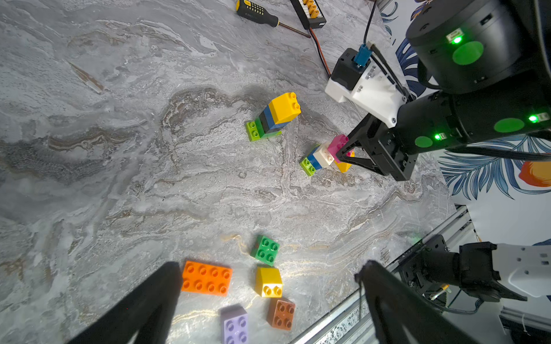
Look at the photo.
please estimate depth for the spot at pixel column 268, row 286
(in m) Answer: Around 0.279 m
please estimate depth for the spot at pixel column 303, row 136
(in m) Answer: Around 0.395 m
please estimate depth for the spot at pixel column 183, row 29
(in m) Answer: Around 0.323 m
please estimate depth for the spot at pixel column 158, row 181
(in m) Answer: Around 0.265 m
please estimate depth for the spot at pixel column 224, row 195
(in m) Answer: Around 0.301 m
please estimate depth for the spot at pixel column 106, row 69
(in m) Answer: Around 0.261 m
